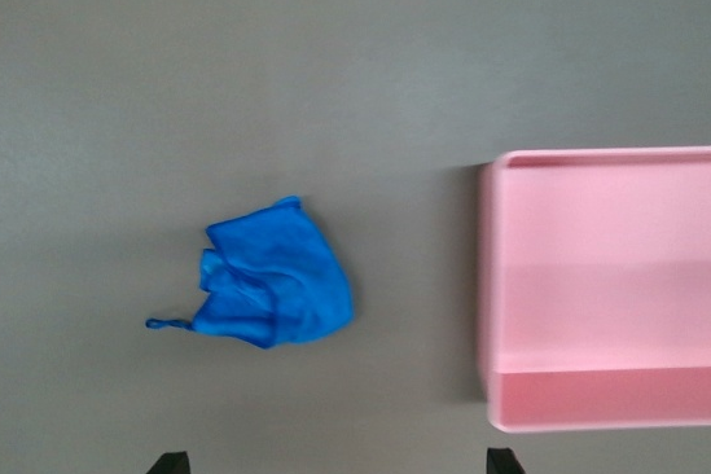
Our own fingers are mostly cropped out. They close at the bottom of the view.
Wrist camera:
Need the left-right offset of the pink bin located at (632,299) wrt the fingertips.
right: 28.0 cm
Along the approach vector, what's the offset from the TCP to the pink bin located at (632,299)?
34.5 cm
